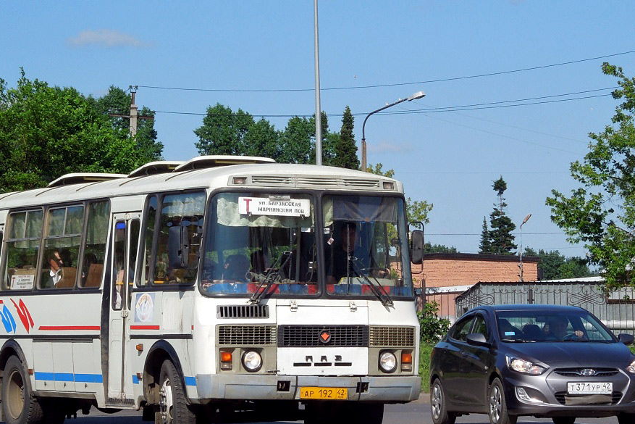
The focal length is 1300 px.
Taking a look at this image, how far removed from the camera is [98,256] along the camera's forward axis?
15553 mm

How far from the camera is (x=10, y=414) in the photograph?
17.0 meters

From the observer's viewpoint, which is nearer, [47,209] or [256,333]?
[256,333]

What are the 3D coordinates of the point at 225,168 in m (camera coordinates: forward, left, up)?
(14.14, 1.00, 0.47)

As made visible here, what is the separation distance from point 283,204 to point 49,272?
4.11m

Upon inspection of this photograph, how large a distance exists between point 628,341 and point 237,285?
5409mm

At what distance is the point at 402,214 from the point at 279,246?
67.3 inches

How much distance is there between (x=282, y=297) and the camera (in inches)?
534

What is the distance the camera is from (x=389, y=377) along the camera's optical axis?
13933mm

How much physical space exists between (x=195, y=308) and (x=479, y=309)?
5388 millimetres

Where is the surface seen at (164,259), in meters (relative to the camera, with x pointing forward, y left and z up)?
(14.20, 1.67, -0.52)

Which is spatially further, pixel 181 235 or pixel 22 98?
pixel 22 98

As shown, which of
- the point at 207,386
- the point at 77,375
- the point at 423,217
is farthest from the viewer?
the point at 423,217

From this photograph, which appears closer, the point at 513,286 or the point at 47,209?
the point at 47,209

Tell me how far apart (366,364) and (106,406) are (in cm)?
350

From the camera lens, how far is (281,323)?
13493 mm

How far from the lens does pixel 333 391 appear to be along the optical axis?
13.6 m

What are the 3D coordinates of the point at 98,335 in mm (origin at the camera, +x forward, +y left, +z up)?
(15260, 2577, -1460)

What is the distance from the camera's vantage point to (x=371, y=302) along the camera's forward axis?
1400 centimetres

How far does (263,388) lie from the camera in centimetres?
1335

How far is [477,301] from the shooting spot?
171ft

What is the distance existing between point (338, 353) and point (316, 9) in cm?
2167

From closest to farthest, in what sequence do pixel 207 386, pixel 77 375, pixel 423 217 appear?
pixel 207 386
pixel 77 375
pixel 423 217
